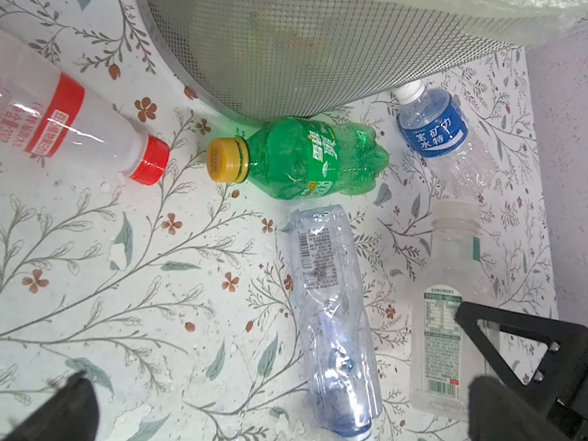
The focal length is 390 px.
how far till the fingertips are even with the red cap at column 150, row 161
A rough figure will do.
16 cm.

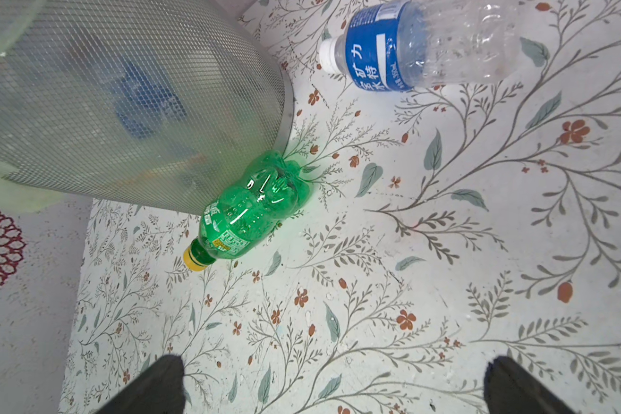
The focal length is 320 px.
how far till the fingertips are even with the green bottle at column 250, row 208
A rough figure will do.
19 cm.

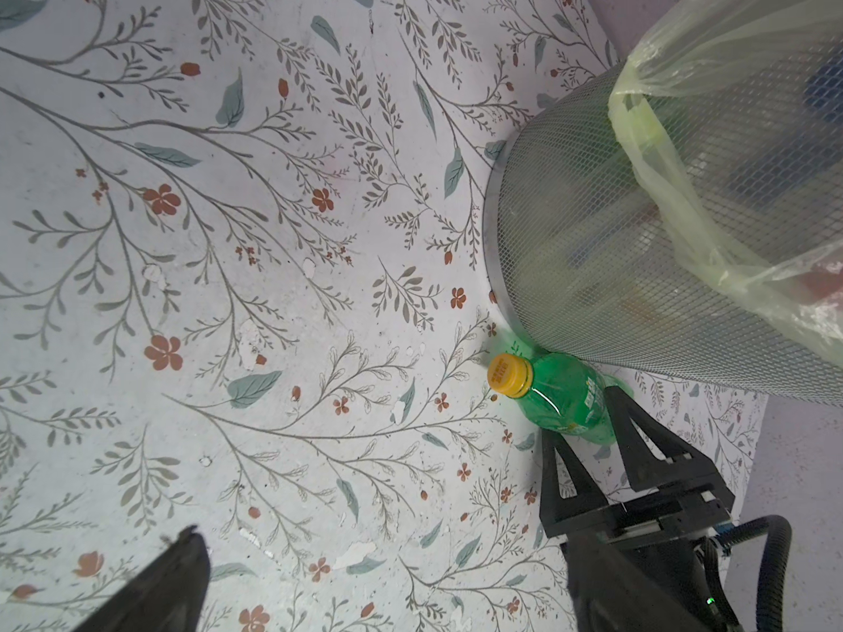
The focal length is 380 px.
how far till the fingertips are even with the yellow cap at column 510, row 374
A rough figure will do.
18 cm.

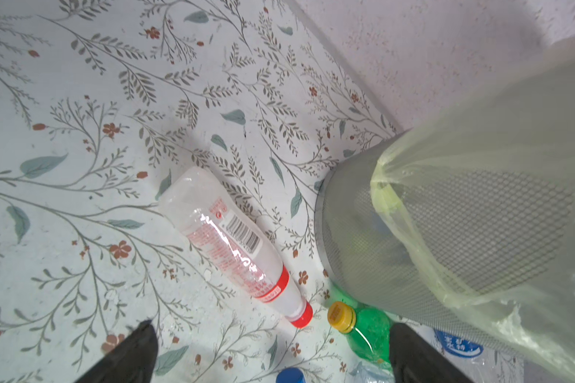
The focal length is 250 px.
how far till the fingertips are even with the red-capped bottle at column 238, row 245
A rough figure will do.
11 cm.

